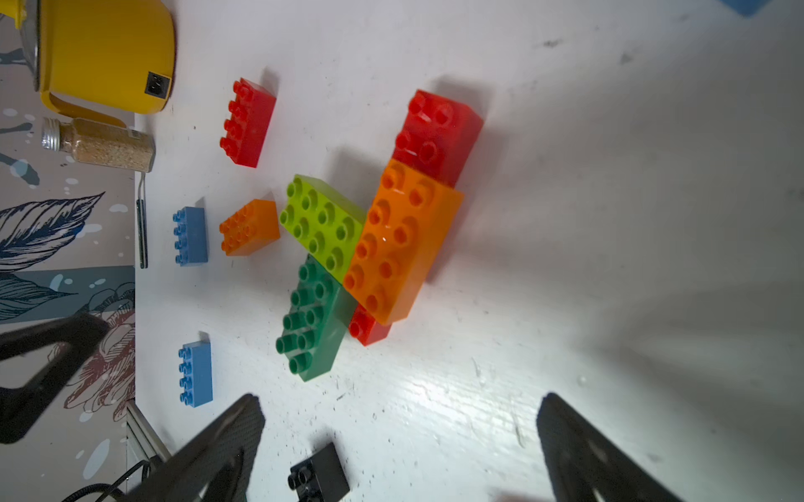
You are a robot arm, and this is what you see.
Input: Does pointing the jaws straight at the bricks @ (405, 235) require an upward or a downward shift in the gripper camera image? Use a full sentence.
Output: In image space, the end effector points at the bricks @ (405, 235) after moving up.
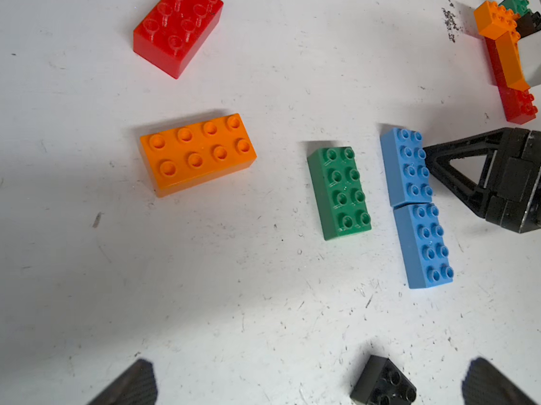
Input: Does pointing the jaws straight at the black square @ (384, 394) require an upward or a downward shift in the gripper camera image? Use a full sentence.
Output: In image space, the end effector points at the black square @ (384, 394) after moving down.
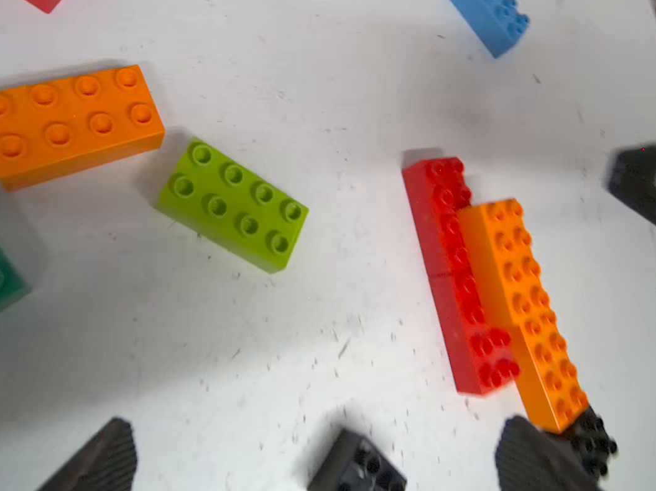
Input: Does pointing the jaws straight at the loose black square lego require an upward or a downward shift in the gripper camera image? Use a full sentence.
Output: In image space, the end effector points at the loose black square lego after moving down.
